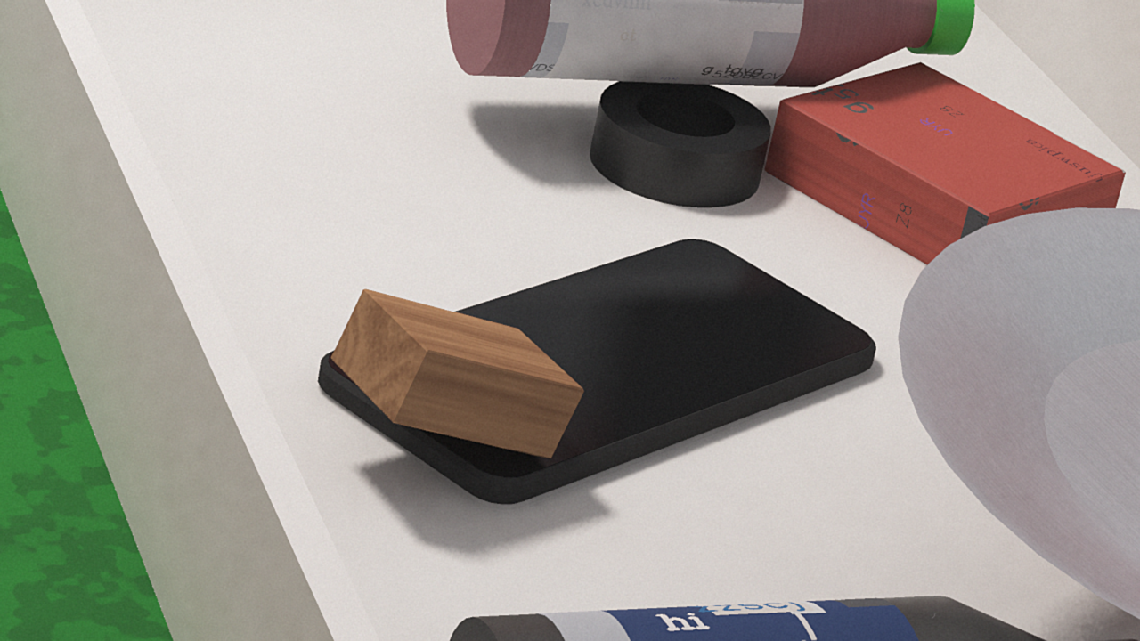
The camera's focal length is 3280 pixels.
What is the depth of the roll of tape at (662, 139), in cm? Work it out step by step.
Actual size ≈ 5.4 cm
Endpoints: (595, 126), (764, 159)
Size in pixels = √((764 - 595)² + (159 - 126)²) = 172 px
Depth = focal length × actual size / size in pixels = 3280 × 5.4 / 172 = 103.0 cm
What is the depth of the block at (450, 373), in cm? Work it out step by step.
Actual size ≈ 6.4 cm
Endpoints: (337, 344), (575, 406)
Size in pixels = √((575 - 337)² + (406 - 344)²) = 246 px
Depth = focal length × actual size / size in pixels = 3280 × 6.4 / 246 = 85.3 cm
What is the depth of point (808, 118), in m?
1.042
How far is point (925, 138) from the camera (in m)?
1.040
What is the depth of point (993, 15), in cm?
121.0
